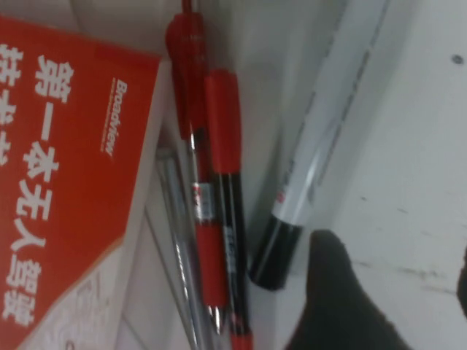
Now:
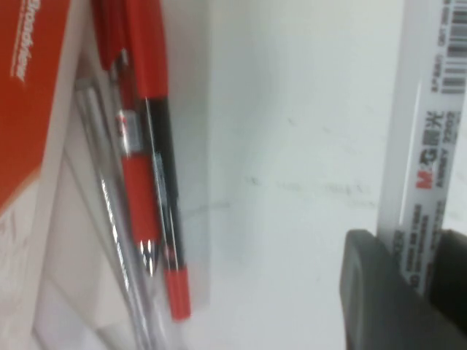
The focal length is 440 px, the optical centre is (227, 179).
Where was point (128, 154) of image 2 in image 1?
[201, 222]
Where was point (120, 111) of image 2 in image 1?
[196, 182]
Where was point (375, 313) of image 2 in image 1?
on the gripper
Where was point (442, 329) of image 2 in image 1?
on the gripper
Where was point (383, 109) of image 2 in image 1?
out of view
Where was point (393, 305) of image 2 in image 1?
on the gripper
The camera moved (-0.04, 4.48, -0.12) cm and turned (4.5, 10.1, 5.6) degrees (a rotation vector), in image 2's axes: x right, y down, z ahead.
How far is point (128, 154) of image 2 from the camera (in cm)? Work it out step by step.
Same point in image 1: (201, 222)
Lens distortion: small
With the camera's turn undone = (201, 222) rotated by (-4.5, -10.1, -5.6) degrees = (127, 265)
Shift in y = 265 - 154 = 111 px
Pixels from centre = 265 - 179 = 86 px
Depth = (focal length * move down - pixels from centre * move ahead) / shift = (440 * 4.48 - 86 * (-0.12)) / 111 = (1971.2 - (-10.32)) / 111 = 1981.52 / 111 = 17.9 cm
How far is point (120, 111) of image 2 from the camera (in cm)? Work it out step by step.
Same point in image 1: (196, 182)
Lens distortion: small
With the camera's turn undone = (196, 182) rotated by (-4.5, -10.1, -5.6) degrees = (118, 224)
Shift in y = 224 - 111 = 113 px
Pixels from centre = 224 - 179 = 45 px
Depth = (focal length * move down - pixels from centre * move ahead) / shift = (440 * 4.48 - 45 * (-0.12)) / 113 = (1971.2 - (-5.4)) / 113 = 1976.6 / 113 = 17.5 cm
